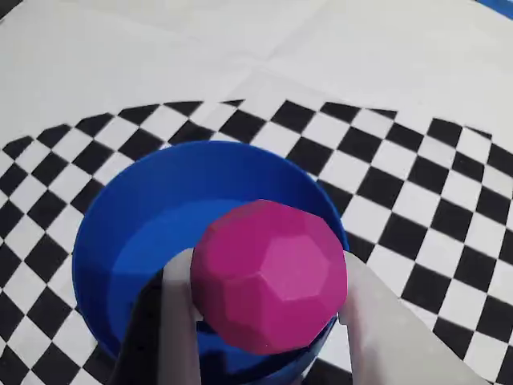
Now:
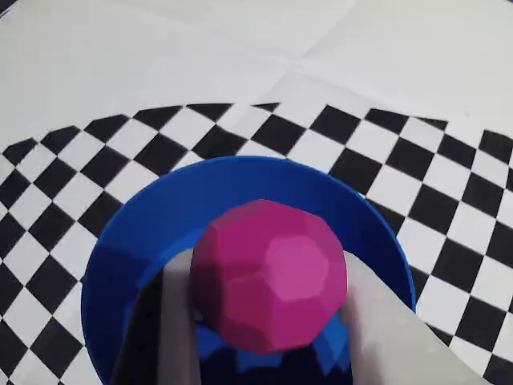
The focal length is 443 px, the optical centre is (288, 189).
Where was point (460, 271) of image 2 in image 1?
[405, 241]
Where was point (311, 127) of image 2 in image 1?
[271, 120]
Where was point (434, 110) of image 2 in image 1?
[385, 102]
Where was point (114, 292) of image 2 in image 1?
[99, 257]
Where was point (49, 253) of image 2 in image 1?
[45, 232]
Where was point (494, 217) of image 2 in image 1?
[439, 194]
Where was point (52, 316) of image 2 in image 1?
[46, 285]
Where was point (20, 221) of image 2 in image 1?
[19, 206]
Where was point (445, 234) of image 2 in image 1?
[390, 209]
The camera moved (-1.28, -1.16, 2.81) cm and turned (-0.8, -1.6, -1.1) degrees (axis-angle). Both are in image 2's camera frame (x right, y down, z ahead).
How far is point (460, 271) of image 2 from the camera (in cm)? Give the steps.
Same point in image 1: (405, 241)
Lens distortion: too large to triangulate
Depth by eye ≈ 16.9 cm
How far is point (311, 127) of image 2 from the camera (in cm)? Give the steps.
Same point in image 1: (271, 120)
Lens distortion: small
Without the rotation = (271, 120) rotated by (0.8, 1.6, 1.1) degrees = (285, 114)
Shift in x = 285 − 311 = -26 px
Pixels from centre = 285 − 288 = -3 px
Depth = (focal length × move right − pixels from centre × move ahead) ÷ shift = (443 × (-1.28) − (-3) × 2.81) ÷ (-26) = (-567.04 − (-8.43)) ÷ (-26) = -558.61 ÷ (-26) = 21.5 cm
